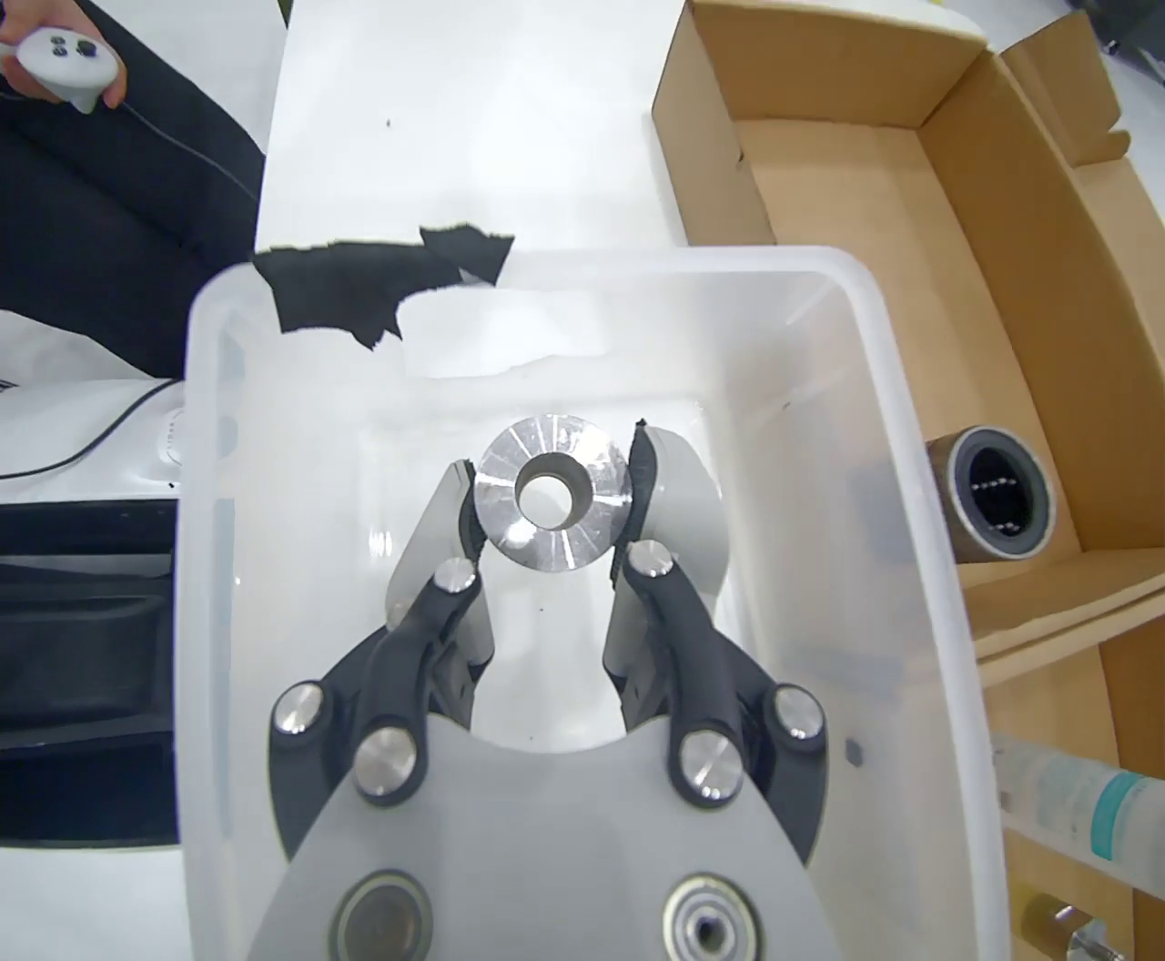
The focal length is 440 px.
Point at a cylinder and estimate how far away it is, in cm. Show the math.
Pixel: (997, 495)
Edges: (978, 426), (1013, 560)
Span in pixels = sqrt((1013 - 978)**2 + (560 - 426)**2) = 138 px
Physical span ~ 5.0 cm
Distance from the camera = focal length * physical span / span in pixels = 440 * 5.0 / 138 = 15.9 cm
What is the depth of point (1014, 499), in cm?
15.5
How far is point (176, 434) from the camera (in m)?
0.402
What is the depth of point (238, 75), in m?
0.922
